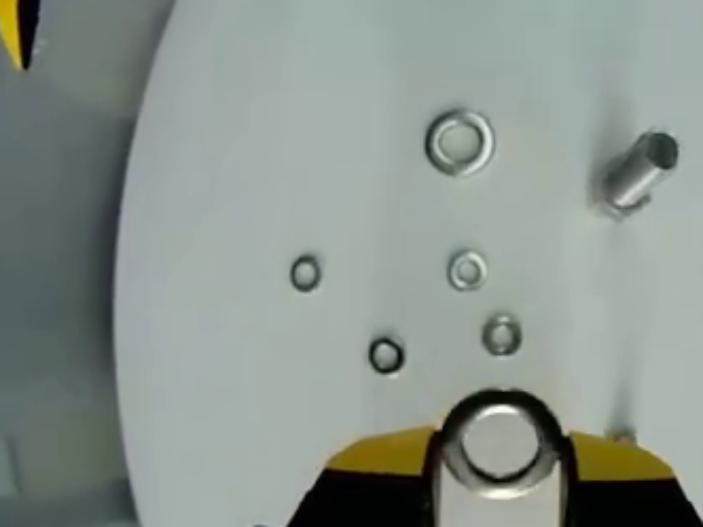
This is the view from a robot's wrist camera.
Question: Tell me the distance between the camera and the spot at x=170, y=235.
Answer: Depth: 0.27 metres.

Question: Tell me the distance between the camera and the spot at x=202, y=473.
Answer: Depth: 0.25 metres.

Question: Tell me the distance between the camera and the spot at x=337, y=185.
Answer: Depth: 0.24 metres.

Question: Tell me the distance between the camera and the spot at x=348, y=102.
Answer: Depth: 0.24 metres.

